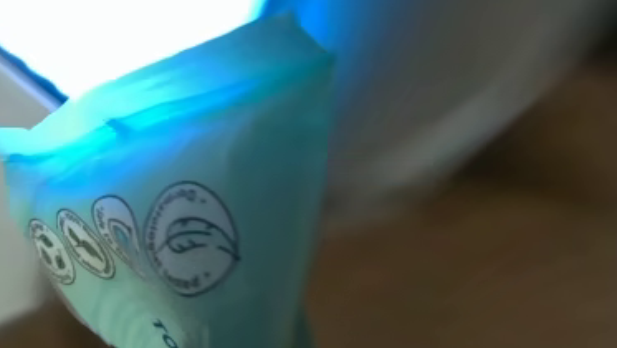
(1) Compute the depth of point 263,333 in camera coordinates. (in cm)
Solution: 7.6 cm
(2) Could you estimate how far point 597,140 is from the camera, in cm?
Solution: 11.9 cm
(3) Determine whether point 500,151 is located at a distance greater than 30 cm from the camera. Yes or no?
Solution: No
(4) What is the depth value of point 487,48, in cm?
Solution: 12.4 cm
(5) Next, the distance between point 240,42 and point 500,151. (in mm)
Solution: 72 mm
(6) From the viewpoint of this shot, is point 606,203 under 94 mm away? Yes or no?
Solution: No
